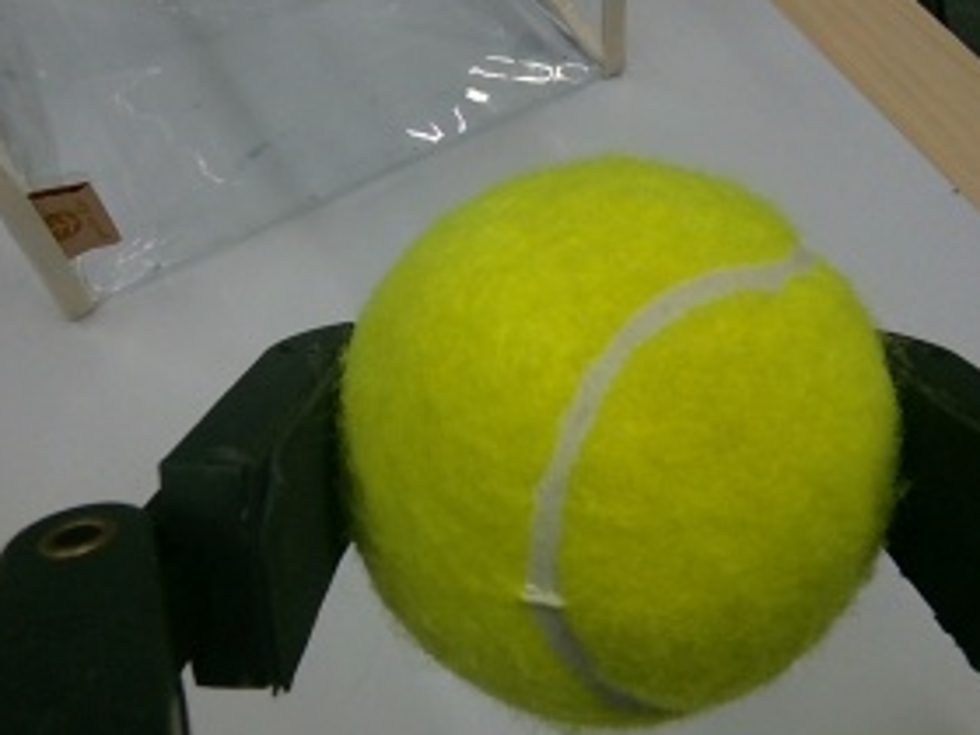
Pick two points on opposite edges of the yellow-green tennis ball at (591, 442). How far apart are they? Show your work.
Actual size ≈ 5.7 cm
Edges: (352, 454), (894, 427)
Apparent size = √((894 - 352)² + (454 - 427)²) = 543 px
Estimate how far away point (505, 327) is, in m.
0.072
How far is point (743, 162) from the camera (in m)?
0.331
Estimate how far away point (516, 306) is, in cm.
7.3
